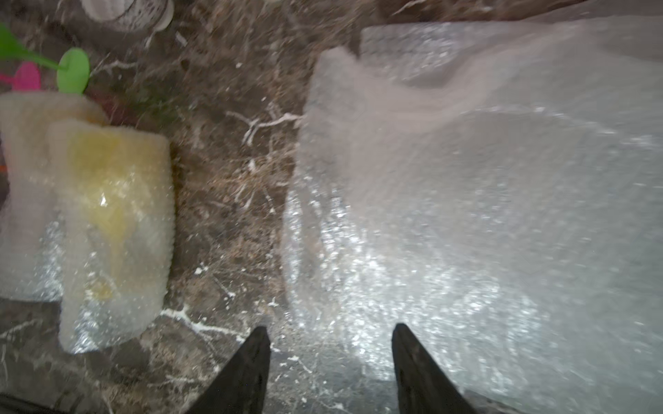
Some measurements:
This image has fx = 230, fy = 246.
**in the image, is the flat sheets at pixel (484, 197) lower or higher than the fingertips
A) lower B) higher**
B) higher

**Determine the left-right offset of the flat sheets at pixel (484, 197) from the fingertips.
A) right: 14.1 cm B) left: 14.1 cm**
A) right: 14.1 cm

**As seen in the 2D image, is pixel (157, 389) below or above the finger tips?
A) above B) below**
B) below

